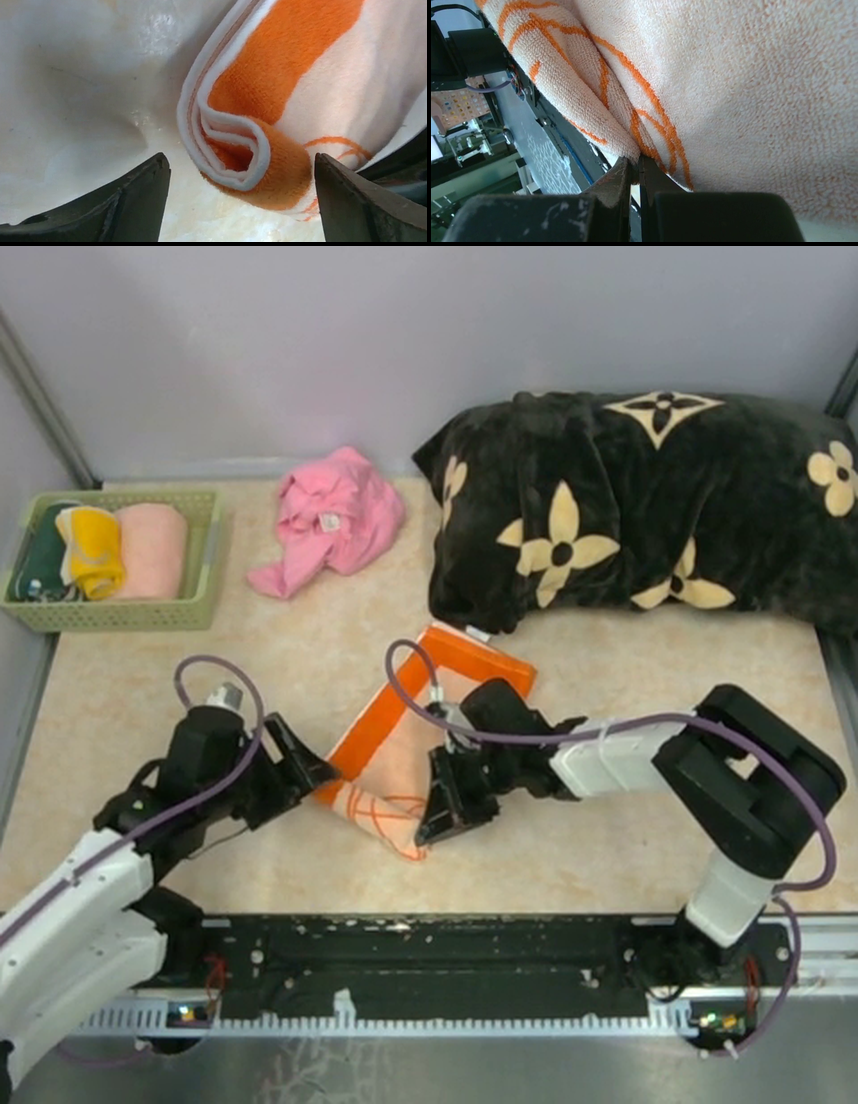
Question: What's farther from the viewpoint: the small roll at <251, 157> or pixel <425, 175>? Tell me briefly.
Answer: pixel <425, 175>

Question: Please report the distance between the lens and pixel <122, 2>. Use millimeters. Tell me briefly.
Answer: Around 129 millimetres.

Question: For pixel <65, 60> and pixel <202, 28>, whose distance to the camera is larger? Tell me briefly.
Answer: Pixel <202, 28> is the farther one.

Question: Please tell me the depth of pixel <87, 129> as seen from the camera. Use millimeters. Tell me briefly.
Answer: Looks like 142 millimetres.

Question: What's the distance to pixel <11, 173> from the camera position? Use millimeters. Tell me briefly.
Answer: Its depth is about 133 millimetres.

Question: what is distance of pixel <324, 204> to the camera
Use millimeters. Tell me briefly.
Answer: Maybe 129 millimetres.

